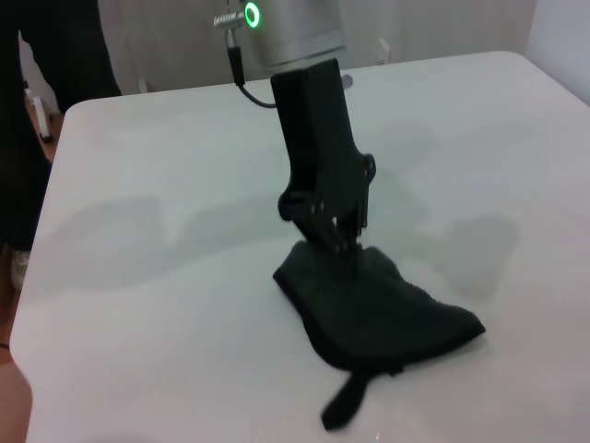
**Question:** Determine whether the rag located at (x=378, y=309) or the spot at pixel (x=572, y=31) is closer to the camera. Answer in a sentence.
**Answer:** It's the rag located at (x=378, y=309).

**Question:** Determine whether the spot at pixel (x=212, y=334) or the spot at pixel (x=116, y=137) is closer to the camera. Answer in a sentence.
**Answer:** It's the spot at pixel (x=212, y=334).

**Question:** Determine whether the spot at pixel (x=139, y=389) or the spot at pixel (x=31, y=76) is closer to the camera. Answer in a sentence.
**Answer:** It's the spot at pixel (x=139, y=389).

